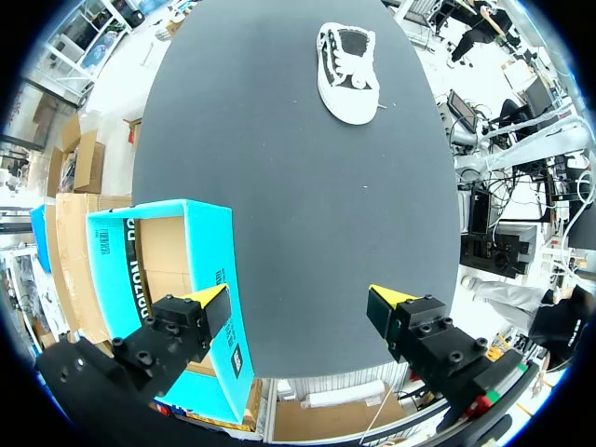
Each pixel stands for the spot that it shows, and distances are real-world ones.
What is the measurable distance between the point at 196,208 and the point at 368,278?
287 mm

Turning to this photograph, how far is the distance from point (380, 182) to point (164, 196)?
1.302 ft

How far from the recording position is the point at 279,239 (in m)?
0.314

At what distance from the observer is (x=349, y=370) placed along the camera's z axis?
0.320 metres

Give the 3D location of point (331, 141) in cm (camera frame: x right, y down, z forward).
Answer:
(5.5, -13.2, 31.4)

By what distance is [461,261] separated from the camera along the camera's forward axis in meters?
1.062

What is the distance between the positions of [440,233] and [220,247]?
395 millimetres

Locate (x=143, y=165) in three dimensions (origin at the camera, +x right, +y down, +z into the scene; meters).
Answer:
(-0.328, -0.113, 0.307)

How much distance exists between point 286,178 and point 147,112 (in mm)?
381

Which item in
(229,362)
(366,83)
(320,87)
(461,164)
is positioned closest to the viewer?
(229,362)

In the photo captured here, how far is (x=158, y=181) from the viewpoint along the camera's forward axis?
0.308 m

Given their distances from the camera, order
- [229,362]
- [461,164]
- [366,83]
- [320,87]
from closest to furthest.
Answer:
[229,362], [366,83], [320,87], [461,164]

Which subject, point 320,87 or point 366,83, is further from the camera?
point 320,87

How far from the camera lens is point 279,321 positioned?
315 millimetres

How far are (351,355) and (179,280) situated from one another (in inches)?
14.45

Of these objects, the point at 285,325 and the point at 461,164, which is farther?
the point at 461,164

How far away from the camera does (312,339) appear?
1.040 feet

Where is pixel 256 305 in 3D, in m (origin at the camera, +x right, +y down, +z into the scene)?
(-0.075, 0.152, 0.314)

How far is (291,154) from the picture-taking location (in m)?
0.313

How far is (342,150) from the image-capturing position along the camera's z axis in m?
0.314

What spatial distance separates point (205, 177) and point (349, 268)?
0.293 meters

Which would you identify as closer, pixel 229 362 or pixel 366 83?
pixel 229 362

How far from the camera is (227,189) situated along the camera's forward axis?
1.020 feet
